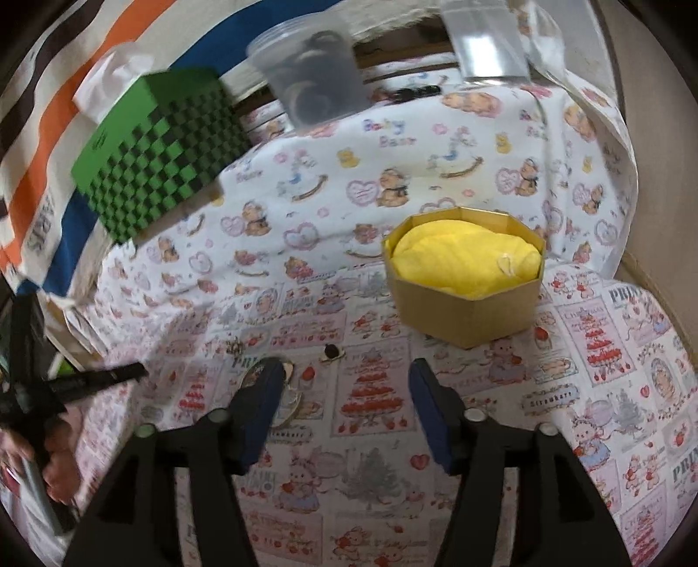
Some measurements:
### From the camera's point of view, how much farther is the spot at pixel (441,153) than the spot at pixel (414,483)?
Roughly 2.6 inches

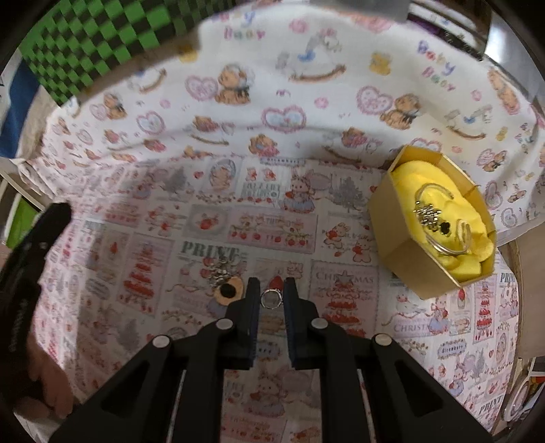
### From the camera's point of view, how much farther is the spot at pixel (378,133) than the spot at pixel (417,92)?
Roughly 1.9 inches

